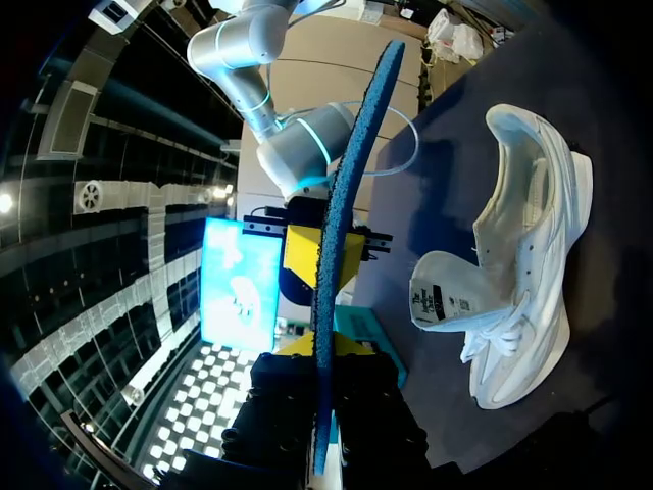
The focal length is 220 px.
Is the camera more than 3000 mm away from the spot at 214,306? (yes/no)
no

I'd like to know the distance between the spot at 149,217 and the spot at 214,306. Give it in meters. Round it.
I'd say 3.69 m.

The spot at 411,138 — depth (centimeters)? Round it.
Roughly 55 cm.

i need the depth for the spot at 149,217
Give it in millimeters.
Close to 3479 mm.

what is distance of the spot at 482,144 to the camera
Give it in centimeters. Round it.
It's 25 cm away.

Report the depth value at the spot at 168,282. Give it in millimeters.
Looks like 4287 mm.

